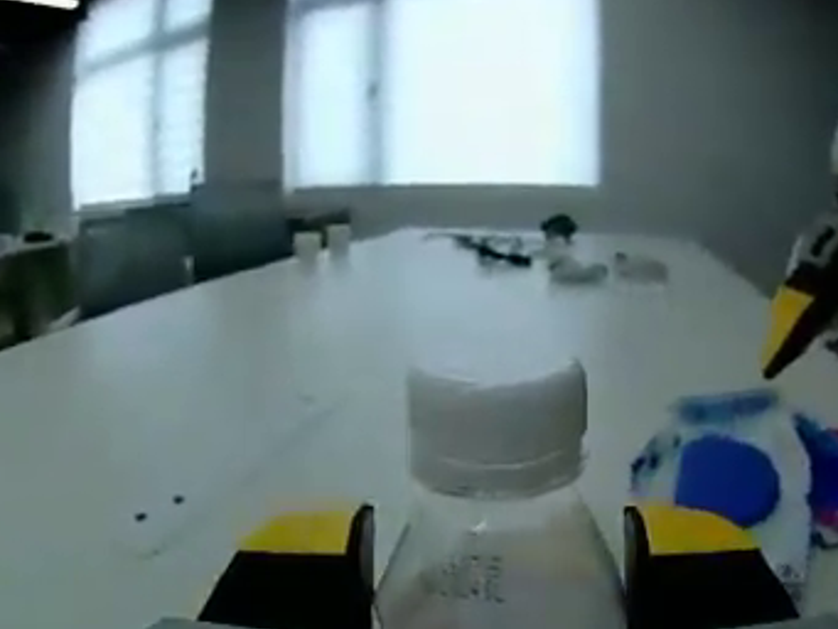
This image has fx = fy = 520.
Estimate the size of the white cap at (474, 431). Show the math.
Physical span ≈ 3.0 cm
Edge pixels: (414, 434), (586, 426)
Span in the image = sqrt((586 - 414)^2 + (434 - 426)^2) = 172 px
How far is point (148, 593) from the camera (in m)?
0.212
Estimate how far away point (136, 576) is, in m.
0.223
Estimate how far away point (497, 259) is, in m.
1.321
